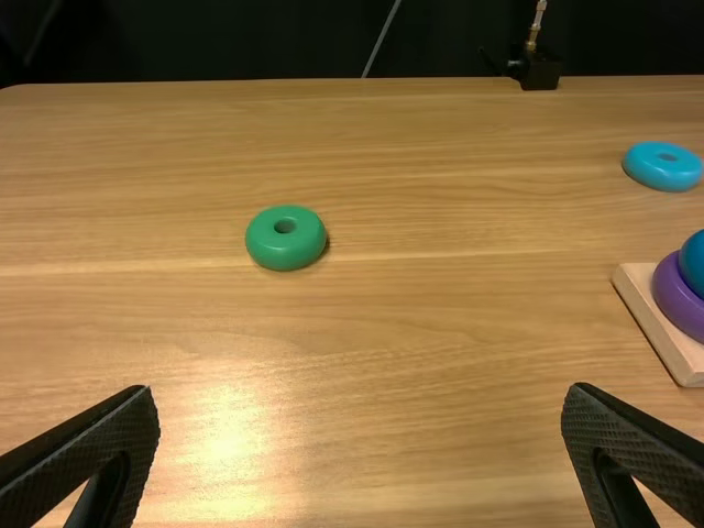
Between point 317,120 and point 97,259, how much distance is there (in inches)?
10.65

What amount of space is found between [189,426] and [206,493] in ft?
0.118

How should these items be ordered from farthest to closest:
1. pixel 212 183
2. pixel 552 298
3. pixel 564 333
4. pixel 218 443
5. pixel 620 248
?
pixel 212 183 > pixel 620 248 > pixel 552 298 > pixel 564 333 > pixel 218 443

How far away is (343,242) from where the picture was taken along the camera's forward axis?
1.072 feet

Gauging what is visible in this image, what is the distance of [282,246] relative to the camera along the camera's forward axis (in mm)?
294

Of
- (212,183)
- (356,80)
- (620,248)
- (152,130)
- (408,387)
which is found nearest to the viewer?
(408,387)

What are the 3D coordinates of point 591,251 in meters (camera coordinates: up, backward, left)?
(0.008, -0.321, -0.177)

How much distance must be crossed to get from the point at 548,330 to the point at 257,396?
0.586 ft

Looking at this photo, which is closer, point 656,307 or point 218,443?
point 218,443

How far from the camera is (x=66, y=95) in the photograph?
52.4cm

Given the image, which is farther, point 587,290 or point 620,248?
point 620,248

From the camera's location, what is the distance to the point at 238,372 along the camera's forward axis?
243mm

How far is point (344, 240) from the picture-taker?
0.328 m

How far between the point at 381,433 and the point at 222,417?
0.082m

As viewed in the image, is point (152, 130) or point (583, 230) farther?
point (152, 130)

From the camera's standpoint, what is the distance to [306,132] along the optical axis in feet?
1.493

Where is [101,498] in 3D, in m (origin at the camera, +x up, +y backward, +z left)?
(-0.037, -0.066, 0.039)

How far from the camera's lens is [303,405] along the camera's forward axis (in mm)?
228

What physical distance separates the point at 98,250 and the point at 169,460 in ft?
0.601

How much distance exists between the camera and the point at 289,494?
0.196 metres

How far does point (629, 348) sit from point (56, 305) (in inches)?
14.22

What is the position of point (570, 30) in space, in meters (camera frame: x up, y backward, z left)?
(0.313, -0.575, -0.290)

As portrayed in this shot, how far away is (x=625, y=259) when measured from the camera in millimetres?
315
